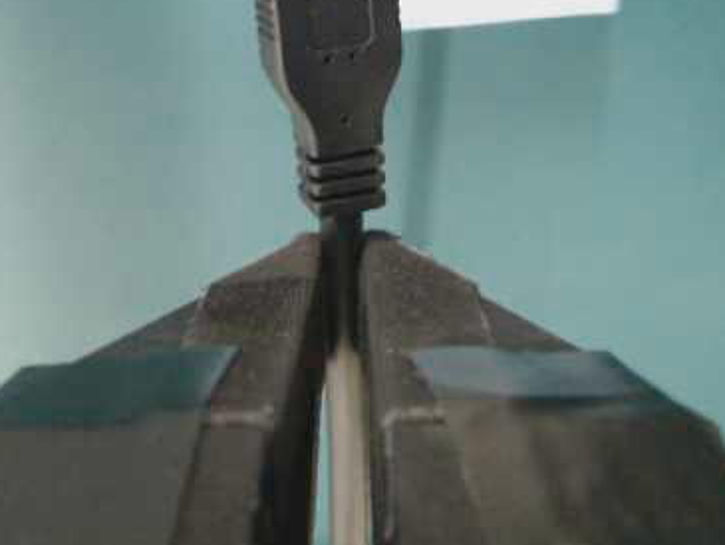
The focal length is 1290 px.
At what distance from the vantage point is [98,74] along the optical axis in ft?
0.784

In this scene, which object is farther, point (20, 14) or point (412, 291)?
point (20, 14)

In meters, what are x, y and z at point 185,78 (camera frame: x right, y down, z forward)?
(-0.033, -0.036, 0.242)

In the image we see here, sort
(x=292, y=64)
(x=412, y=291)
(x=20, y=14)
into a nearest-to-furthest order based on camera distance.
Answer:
(x=412, y=291) → (x=292, y=64) → (x=20, y=14)

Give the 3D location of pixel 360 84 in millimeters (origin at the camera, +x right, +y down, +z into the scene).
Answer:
(0, -22, 153)

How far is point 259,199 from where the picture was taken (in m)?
0.256

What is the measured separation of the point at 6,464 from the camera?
7.6 centimetres

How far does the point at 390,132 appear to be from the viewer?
0.255 meters

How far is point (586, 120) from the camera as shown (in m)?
0.263

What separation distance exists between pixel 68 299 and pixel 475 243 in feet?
0.276

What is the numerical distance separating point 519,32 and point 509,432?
183mm

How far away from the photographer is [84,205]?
0.250 m

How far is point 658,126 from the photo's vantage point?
10.51 inches

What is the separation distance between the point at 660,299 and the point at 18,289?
0.451 feet

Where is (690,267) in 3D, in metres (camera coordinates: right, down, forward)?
(0.072, -0.001, 0.285)

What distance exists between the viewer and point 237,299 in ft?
0.407

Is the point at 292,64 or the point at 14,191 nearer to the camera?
the point at 292,64

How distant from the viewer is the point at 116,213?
0.825 ft

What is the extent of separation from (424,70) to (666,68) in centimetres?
5.1

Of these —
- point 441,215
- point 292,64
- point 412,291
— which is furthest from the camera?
point 441,215

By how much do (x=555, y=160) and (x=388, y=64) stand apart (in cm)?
11.9

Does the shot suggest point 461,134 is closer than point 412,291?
No

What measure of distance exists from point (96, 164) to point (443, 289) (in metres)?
0.134
